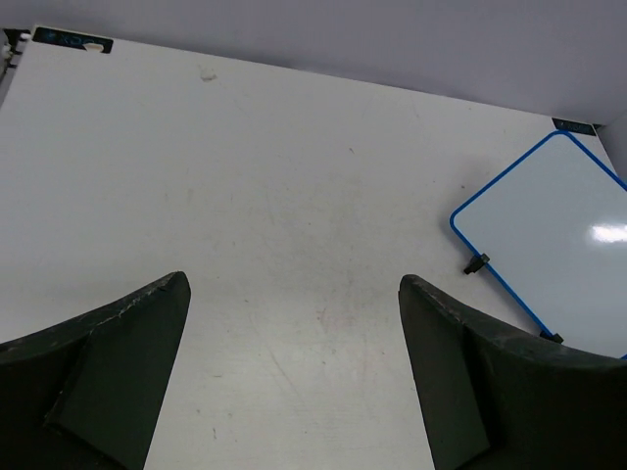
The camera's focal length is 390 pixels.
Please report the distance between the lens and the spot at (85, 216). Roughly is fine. ~48 cm
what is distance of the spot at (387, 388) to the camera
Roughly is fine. ~48 cm
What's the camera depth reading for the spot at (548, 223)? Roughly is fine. ~55 cm
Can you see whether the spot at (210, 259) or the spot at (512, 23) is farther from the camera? the spot at (512, 23)
